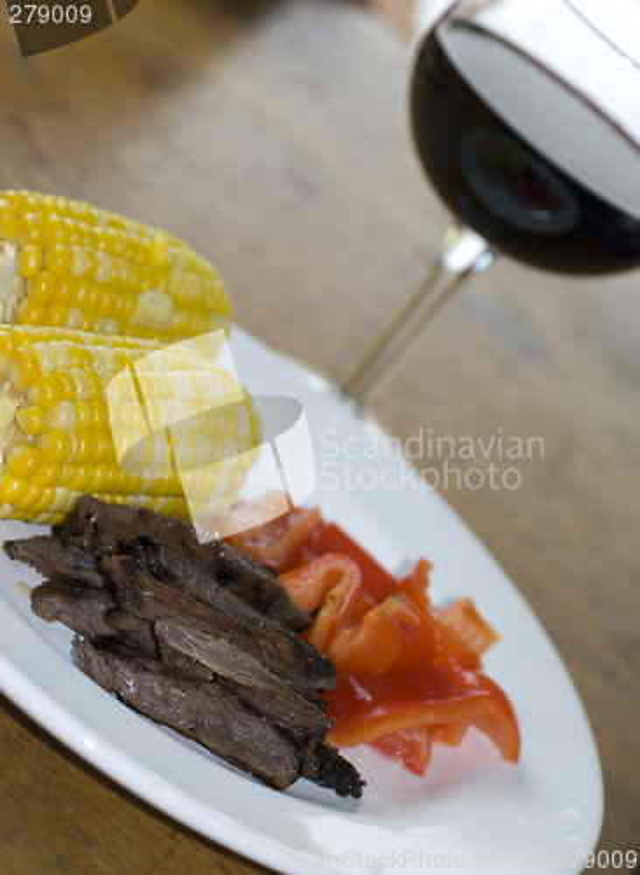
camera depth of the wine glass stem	49.7 cm
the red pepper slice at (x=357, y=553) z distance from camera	40.1 cm
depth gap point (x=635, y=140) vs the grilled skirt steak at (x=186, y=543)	6.2 cm
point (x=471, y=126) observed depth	42.5 cm
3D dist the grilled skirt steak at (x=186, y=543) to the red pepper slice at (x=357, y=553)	8.2 cm
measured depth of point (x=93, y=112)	61.0 cm
